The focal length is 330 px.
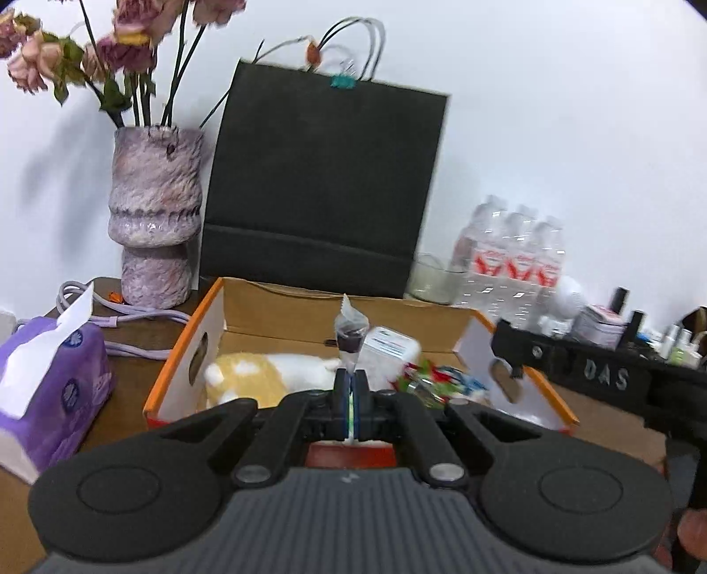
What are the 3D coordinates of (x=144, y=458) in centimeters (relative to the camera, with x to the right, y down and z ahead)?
(-4.5, 3.5, 5.5)

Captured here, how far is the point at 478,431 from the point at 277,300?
326mm

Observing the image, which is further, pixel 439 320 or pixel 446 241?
pixel 446 241

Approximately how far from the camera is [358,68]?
1.277 ft

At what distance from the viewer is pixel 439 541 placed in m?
0.040

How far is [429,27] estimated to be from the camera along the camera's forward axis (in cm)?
36.4

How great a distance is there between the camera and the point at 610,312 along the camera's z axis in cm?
56.0

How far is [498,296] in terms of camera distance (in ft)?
1.633

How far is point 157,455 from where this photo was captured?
2.25 inches

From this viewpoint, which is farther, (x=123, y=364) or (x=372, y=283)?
(x=372, y=283)

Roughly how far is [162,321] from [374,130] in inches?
13.46

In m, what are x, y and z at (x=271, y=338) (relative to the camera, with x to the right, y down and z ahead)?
(-0.098, 0.051, 0.392)

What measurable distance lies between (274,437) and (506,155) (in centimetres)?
53.4

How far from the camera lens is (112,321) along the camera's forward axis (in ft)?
1.077

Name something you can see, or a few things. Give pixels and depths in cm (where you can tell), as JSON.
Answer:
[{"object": "yellow-and-white plush", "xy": [261, 375], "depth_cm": 23.2}, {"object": "tissue pack", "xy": [49, 380]}, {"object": "orange cardboard box", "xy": [186, 349], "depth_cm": 23.6}]

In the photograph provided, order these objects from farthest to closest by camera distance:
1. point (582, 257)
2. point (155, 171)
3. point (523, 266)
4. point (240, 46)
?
point (582, 257) > point (523, 266) > point (240, 46) > point (155, 171)

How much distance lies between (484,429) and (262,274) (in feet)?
1.110

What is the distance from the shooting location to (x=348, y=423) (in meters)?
0.098
